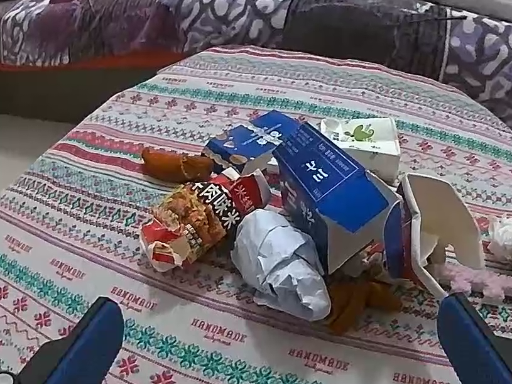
Operator: After a horizontal flip of the picture, would the tissue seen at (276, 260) sit further to the right or left than the red snack wrapper?
Options: left | right
Robot: left
Operator: To line the tissue up horizontally with the red snack wrapper in the image, which way should it slide, left or right?
Options: left | right
Robot: left
